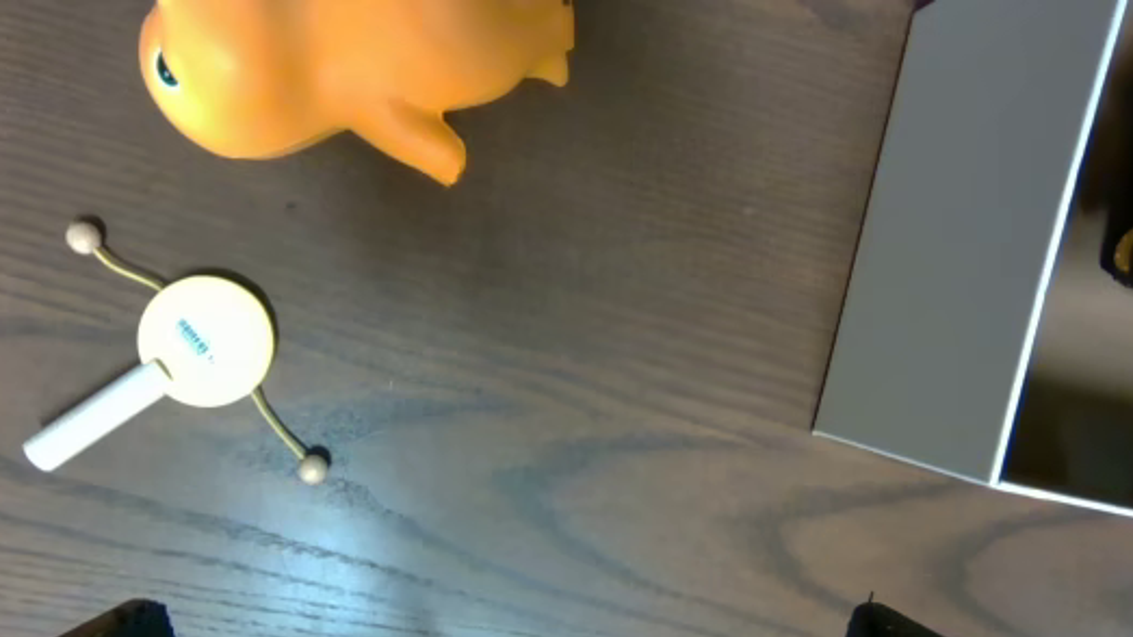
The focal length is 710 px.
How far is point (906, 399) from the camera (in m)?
0.26
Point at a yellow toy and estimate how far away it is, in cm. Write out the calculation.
Location: (271, 74)
Edge pixels: (150, 92), (508, 92)
Size in pixels = 508 - 150 = 358 px
True size ≈ 11.4 cm
Depth = focal length × true size / size in pixels = 710 × 11.4 / 358 = 22.6 cm
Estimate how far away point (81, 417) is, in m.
0.26
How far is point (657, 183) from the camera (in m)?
0.29
